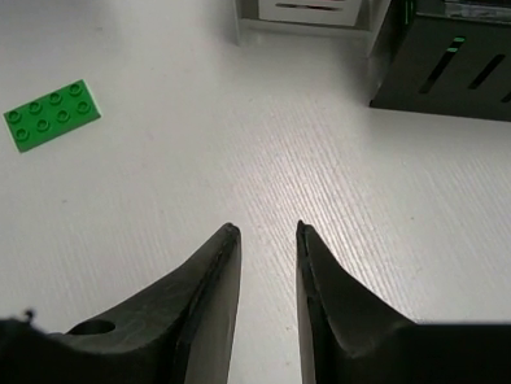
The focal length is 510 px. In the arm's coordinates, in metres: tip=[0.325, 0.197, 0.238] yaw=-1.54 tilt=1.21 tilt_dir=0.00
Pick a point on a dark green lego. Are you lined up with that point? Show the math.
Dark green lego: at (62, 110)
Going straight down, the gripper lands at: (256, 302)
Error right in the picture ~ -0.149 m
Error up in the picture ~ 0.138 m
Picture right, in the arm's axes = (cos(yaw), sin(yaw)) = (cos(-1.54), sin(-1.54)) = (0.031, -1.000)
Picture up, in the arm's axes = (-sin(yaw), cos(yaw)) = (1.000, 0.031)
Move = error right * picture right + error up * picture up = -0.149 * (0.031, -1.000) + 0.138 * (1.000, 0.031) = (0.133, 0.153) m
Goal = tip + move = (0.325, 0.197) + (0.133, 0.153) = (0.458, 0.350) m
Distance to move = sqrt(0.133**2 + 0.153**2) = 0.203 m
Lined up (within 0.02 m)? 0.203 >= 0.02, so no
